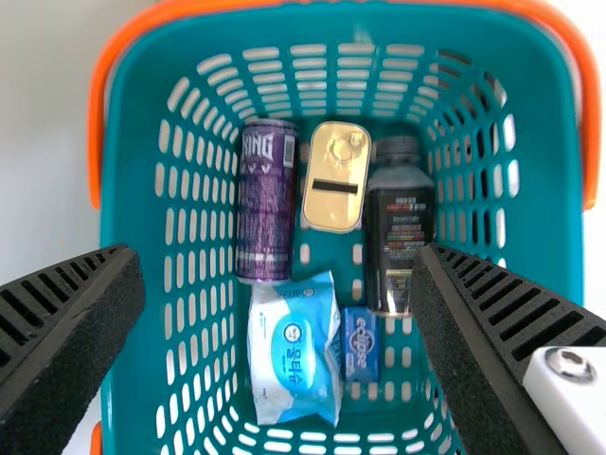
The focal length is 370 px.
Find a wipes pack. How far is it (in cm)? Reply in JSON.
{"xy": [294, 353], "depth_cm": 35.2}
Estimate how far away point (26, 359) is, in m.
0.070
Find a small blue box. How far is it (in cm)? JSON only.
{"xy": [360, 343], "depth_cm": 37.3}
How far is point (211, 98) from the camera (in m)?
0.300
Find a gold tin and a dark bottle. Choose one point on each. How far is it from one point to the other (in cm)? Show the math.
Gold tin: at (336, 177), depth ≈ 34.9 cm
Dark bottle: at (399, 227), depth ≈ 32.7 cm
Offset in the image plane ≈ 7.1 cm
Depth offset = 34.9 - 32.7 = 2.2 cm
Distance = sqrt(offset in the image plane^2 + depth offset^2) = sqrt(7.1^2 + 2.2^2) = 7.4 cm
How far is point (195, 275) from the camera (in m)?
0.304
